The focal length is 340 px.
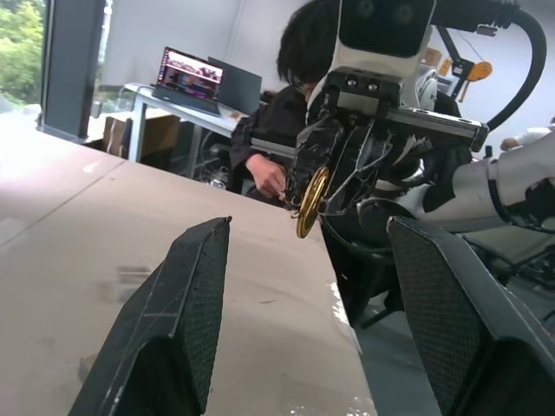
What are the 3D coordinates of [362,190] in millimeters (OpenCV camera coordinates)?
(36, -8, 147)

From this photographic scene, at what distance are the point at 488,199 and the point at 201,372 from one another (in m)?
0.296

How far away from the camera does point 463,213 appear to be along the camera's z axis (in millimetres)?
308

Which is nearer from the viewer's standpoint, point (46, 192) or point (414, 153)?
point (414, 153)

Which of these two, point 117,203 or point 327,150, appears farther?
point 117,203

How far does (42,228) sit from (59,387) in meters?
0.209

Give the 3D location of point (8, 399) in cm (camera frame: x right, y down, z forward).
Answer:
(-17.8, 12.5, 22.1)

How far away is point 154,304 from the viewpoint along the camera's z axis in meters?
0.063

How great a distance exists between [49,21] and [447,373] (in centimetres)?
163.2

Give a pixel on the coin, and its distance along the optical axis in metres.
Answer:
[311,200], 0.122 metres

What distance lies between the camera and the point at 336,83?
0.167 metres

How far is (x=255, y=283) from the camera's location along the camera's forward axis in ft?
1.364

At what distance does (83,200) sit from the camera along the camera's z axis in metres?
0.457

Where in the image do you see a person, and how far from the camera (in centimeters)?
(278, 130), 93.4 centimeters

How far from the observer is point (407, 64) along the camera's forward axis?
0.550ft

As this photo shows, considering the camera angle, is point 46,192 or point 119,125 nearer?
point 46,192

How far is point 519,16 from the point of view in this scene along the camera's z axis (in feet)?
0.533

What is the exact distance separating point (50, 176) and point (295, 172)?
0.485 meters

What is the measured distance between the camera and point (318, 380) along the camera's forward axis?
31.6 cm
